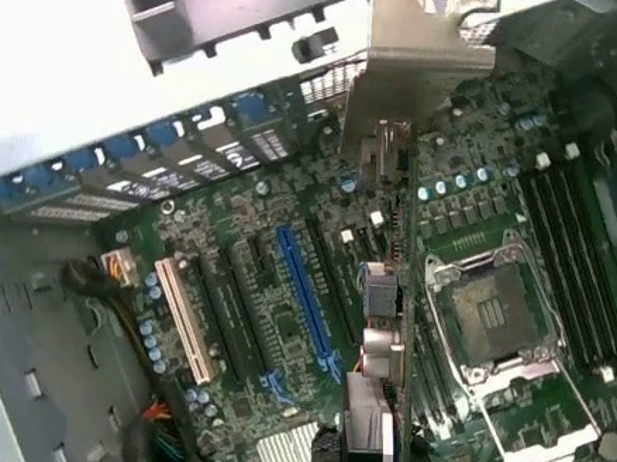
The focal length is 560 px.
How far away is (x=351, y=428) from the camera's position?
0.424 feet

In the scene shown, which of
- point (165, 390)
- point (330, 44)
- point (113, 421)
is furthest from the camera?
point (165, 390)

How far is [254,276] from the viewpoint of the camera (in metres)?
0.376

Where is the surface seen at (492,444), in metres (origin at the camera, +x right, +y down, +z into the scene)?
(0.126, 0.147, 0.363)

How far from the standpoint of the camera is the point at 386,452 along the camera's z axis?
0.396 feet

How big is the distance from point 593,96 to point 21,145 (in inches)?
12.08

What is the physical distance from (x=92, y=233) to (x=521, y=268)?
0.289 m

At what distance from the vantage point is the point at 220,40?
1.317ft

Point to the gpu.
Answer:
(378, 321)

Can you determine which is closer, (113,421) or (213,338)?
(113,421)

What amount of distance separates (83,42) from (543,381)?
39.4 cm

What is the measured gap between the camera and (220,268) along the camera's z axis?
0.378 m

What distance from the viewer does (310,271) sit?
374 millimetres

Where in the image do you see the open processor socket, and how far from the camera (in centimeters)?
[503, 321], 36.5 centimeters

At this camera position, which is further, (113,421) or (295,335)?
(295,335)

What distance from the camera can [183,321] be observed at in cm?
36.8

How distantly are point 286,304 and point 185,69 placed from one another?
0.615 ft

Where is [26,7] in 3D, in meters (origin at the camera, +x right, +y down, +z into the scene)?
(-0.195, -0.154, 0.408)

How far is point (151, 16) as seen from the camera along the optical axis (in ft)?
1.190
